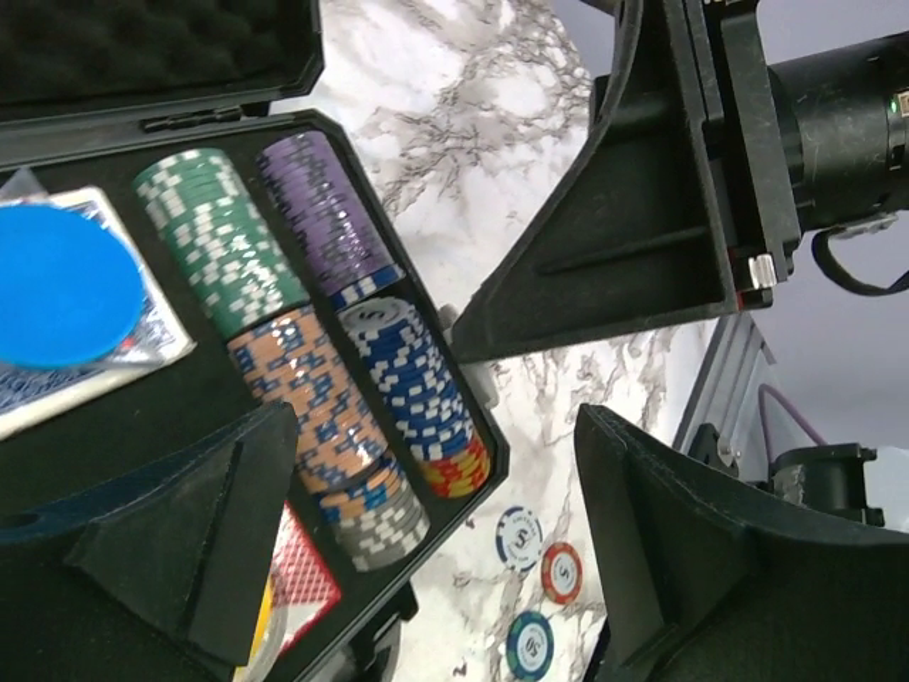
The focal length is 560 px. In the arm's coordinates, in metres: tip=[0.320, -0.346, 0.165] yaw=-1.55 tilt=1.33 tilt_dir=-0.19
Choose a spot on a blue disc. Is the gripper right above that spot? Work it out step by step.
Blue disc: pixel (71, 280)
Going straight down, the gripper lands at: (238, 480)
Gap right in the picture ≈ -0.083 m
Gap up in the picture ≈ 0.042 m
Picture right, in the arm's axes = (cos(yaw), sin(yaw)) = (cos(-1.55), sin(-1.55)) = (0.021, -1.000)
Picture up, in the arm's axes = (-sin(yaw), cos(yaw)) = (1.000, 0.021)
Move = gap right × picture right + gap up × picture up = -0.083 × (0.021, -1.000) + 0.042 × (1.000, 0.021) = (0.040, 0.084) m
Target = tip + move = (0.320, -0.346) + (0.040, 0.084) = (0.360, -0.262) m
Length of the move = √(0.040² + 0.084²) = 0.093 m
Lined up (within 0.02 m)? 0.093 ≥ 0.02, so no
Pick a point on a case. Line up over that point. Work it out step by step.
Case: pixel (115, 85)
Going straight down, the gripper lands at: (238, 480)
Gap right in the picture ≈ -0.086 m
Gap up in the picture ≈ 0.135 m
Picture right, in the arm's axes = (cos(yaw), sin(yaw)) = (cos(-1.55), sin(-1.55)) = (0.021, -1.000)
Picture up, in the arm's axes = (-sin(yaw), cos(yaw)) = (1.000, 0.021)
Move = gap right × picture right + gap up × picture up = -0.086 × (0.021, -1.000) + 0.135 × (1.000, 0.021) = (0.133, 0.089) m
Target = tip + move = (0.320, -0.346) + (0.133, 0.089) = (0.453, -0.257) m
Length of the move = √(0.133² + 0.089²) = 0.160 m
Lined up already (within 0.02 m)? 0.160 ≥ 0.02, so no
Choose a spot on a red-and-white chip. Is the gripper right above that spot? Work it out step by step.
Red-and-white chip: pixel (560, 567)
Going straight down, the gripper lands at: (238, 480)
Gap right in the picture ≈ 0.222 m
Gap up in the picture ≈ -0.039 m
Picture right, in the arm's axes = (cos(yaw), sin(yaw)) = (cos(-1.55), sin(-1.55)) = (0.021, -1.000)
Picture up, in the arm's axes = (-sin(yaw), cos(yaw)) = (1.000, 0.021)
Move = gap right × picture right + gap up × picture up = 0.222 × (0.021, -1.000) + (-0.039) × (1.000, 0.021) = (-0.034, -0.223) m
Target = tip + move = (0.320, -0.346) + (-0.034, -0.223) = (0.286, -0.569) m
Length of the move = √((-0.034)² + (-0.223)²) = 0.226 m
Lined up (within 0.02 m)? 0.226 ≥ 0.02, so no
